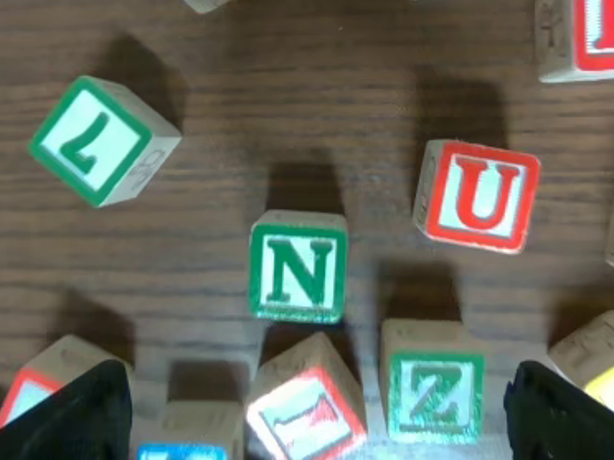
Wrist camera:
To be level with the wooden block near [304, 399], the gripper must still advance 0.05 m.
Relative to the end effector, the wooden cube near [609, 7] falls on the right.
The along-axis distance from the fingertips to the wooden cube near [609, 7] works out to 0.09 m.
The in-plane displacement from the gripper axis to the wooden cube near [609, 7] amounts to 0.09 m right and 0.06 m up.
